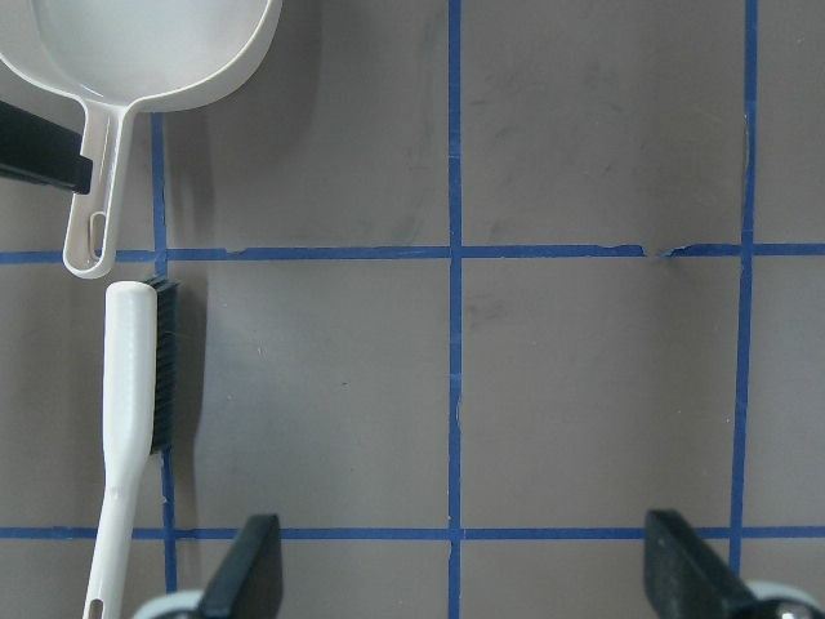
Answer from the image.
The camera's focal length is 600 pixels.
Query: Camera-to-white brush handle at pixel (130, 299) range, in cm? A rough figure will do.
Result: 44 cm
Query: side-to-side offset of the white brush handle at pixel (130, 299) from fingertips
(in cm) A rough figure will do.
Result: 22 cm left
Query: Please tell me how far I should go up or down in the end effector's frame to center on the white brush handle at pixel (130, 299). (in cm) A rough figure will do.
Result: 4 cm up
